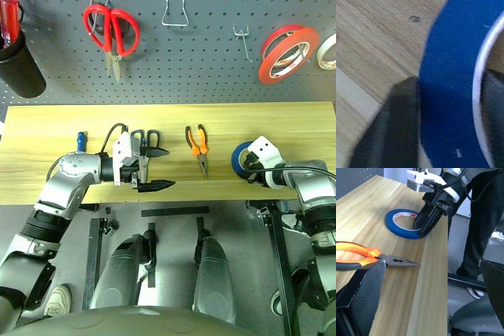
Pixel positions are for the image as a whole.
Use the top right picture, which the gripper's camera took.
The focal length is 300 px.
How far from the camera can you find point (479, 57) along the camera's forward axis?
0.09 m

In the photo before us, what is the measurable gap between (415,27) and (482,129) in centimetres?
4.4

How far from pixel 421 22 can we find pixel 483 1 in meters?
0.03

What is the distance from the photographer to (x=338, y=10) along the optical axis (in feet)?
0.39

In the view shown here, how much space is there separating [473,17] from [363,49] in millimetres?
45

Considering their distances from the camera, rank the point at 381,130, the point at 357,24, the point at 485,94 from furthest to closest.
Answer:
the point at 357,24, the point at 485,94, the point at 381,130

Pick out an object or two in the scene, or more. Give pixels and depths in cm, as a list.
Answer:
- blue tape (450, 129): 9.8 cm

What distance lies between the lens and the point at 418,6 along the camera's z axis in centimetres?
11.0

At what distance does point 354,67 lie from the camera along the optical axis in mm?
119

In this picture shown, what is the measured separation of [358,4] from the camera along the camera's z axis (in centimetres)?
11.5

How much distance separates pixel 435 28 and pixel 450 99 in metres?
0.02

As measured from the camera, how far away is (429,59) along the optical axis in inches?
3.93

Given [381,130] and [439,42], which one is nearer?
[381,130]

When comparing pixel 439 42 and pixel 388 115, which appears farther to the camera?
pixel 439 42

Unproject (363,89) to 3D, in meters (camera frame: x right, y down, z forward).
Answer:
(-0.023, 0.002, 0.119)

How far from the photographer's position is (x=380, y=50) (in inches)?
4.52

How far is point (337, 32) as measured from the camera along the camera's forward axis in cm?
11.9

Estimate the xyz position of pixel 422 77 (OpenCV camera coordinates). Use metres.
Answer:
(0.001, -0.002, 0.101)
